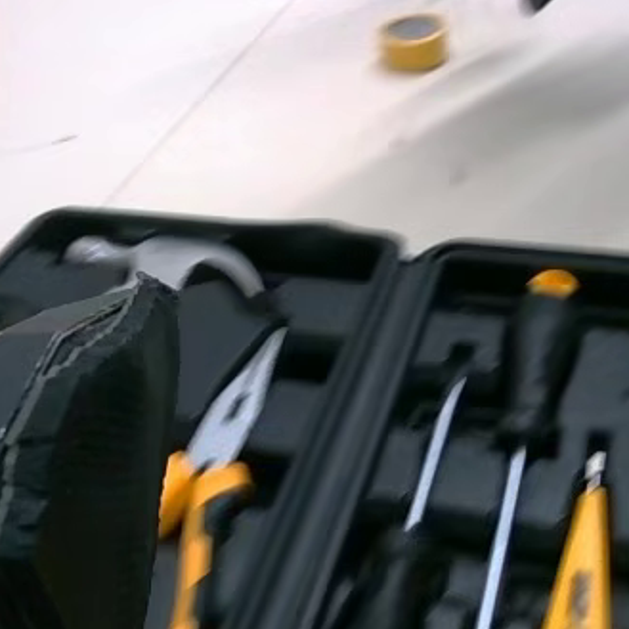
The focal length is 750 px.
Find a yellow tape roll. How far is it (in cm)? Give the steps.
Location: (412, 41)
Endpoints: (379, 43), (446, 43)
Span in the image = 446 - 379 = 67 px
Physical span ≈ 4.3 cm
Depth = focal length × physical span / span in the image = 750 × 4.3 / 67 = 48.1 cm
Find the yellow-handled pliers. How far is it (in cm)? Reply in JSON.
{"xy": [207, 480], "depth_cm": 23.3}
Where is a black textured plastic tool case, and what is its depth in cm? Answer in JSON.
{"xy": [381, 327], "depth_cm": 27.3}
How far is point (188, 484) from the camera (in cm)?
23.3
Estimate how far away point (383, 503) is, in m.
0.229
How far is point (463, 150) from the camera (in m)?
0.410
